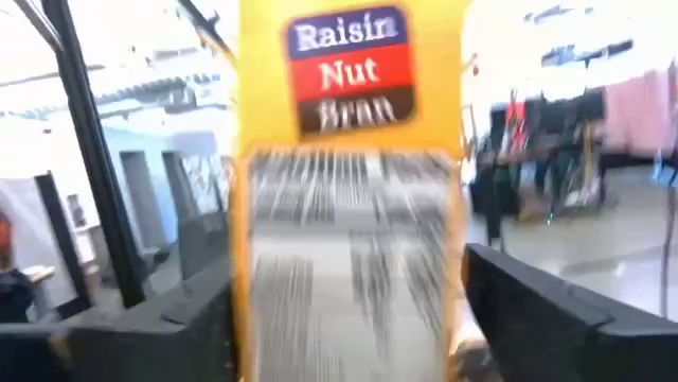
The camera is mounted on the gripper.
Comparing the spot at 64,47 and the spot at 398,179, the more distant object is the spot at 64,47.
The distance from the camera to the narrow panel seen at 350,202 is 7.2 cm.
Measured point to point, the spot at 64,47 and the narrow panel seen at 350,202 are 69.0 cm apart.
